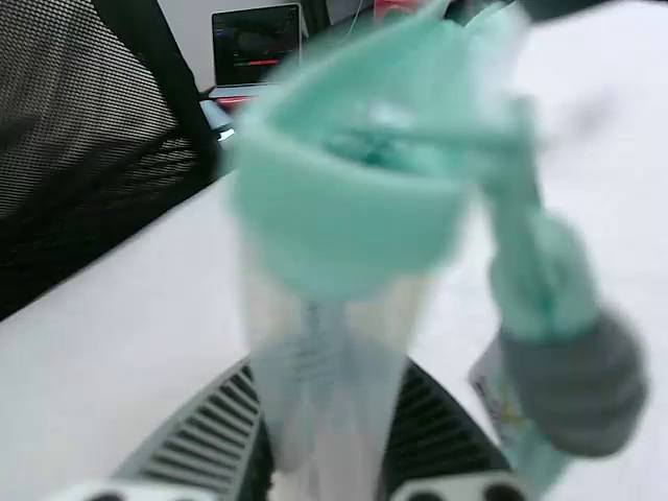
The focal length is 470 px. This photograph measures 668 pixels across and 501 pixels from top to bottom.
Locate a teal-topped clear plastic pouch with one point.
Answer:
[344,209]

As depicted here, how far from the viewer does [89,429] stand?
290mm

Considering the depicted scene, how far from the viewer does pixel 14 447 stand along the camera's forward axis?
29.3 centimetres

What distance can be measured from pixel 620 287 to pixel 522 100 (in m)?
0.230

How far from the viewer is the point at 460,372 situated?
264mm

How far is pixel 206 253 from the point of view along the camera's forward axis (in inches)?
15.02

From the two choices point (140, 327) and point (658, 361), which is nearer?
point (658, 361)

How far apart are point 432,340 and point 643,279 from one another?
0.430 ft

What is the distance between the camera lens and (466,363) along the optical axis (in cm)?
26.7

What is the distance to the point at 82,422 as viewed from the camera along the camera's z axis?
295 millimetres

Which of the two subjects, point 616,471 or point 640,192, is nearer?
point 616,471

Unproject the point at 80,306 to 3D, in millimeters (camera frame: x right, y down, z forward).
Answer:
(-198, 43, 371)

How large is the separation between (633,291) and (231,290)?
0.260 m

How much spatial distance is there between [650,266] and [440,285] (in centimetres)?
12.5

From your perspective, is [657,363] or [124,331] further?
[124,331]

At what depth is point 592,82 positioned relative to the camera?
442 millimetres

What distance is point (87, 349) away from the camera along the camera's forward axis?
337 millimetres

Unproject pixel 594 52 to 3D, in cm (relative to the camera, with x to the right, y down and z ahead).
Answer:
(26.4, -20.2, 48.0)
